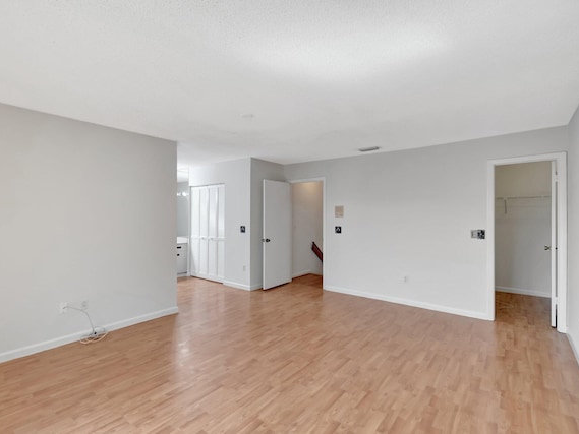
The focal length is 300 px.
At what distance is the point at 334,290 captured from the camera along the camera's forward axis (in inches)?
218

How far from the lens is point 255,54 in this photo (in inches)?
77.0

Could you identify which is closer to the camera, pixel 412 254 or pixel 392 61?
pixel 392 61

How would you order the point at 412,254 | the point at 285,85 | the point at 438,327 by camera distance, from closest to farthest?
the point at 285,85
the point at 438,327
the point at 412,254

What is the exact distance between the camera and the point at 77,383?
7.90 feet

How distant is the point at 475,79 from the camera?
2.39m

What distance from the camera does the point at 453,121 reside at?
3433mm

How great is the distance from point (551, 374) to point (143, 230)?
178 inches

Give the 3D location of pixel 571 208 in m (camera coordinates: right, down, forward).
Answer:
(3.02, -0.09, 3.36)

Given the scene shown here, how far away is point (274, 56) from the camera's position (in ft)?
6.52

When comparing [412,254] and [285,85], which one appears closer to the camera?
[285,85]

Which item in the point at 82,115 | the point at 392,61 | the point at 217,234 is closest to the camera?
the point at 392,61

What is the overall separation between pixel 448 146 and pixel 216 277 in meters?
4.77

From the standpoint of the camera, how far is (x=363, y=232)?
5219 mm

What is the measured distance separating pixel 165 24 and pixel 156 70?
0.59 m

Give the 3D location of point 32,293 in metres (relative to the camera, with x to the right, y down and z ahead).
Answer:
(-2.60, 0.77, 2.90)

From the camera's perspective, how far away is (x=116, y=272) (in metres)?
3.57

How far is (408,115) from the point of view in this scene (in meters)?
3.20

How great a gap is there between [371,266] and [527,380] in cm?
263

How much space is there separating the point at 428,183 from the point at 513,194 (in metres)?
2.14

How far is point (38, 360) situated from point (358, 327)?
11.3ft

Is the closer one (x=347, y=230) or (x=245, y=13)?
(x=245, y=13)

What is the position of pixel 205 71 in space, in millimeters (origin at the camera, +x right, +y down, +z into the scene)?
(-626, -1072, 2176)
